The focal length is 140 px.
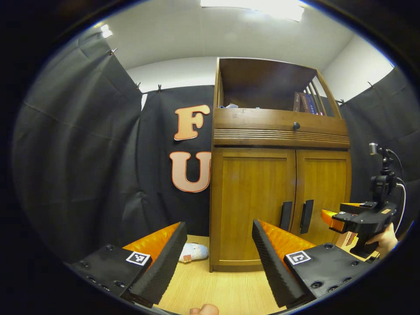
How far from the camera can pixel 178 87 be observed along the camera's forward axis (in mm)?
1125

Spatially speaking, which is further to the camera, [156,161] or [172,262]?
[156,161]

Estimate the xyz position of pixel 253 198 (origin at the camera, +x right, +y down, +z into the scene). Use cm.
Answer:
(13.7, 14.8, 40.9)

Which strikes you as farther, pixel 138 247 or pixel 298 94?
pixel 298 94

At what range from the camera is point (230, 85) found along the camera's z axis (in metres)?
0.802

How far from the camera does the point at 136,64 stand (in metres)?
1.436

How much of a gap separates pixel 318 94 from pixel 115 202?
1.388 meters

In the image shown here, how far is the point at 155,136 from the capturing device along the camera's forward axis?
1.026m

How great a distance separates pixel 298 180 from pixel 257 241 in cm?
37.6

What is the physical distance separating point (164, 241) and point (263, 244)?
0.084 meters

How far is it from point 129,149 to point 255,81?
0.978 m

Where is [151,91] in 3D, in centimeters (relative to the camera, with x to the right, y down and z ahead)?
(-56.8, -70.9, 111.9)

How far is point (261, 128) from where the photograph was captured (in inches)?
16.93

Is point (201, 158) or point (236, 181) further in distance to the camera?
point (201, 158)

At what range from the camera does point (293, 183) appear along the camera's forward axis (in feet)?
1.301

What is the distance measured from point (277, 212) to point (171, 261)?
418 mm

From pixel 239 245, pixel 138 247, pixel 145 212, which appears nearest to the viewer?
pixel 138 247

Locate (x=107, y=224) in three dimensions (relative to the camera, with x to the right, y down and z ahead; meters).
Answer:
(-0.607, 0.437, 0.566)

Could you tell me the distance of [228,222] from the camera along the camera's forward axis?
0.408 m

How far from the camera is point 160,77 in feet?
4.187

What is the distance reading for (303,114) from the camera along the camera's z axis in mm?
416

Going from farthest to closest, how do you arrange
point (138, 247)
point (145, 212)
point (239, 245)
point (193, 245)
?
point (145, 212)
point (193, 245)
point (239, 245)
point (138, 247)

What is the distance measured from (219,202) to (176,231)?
0.317 meters
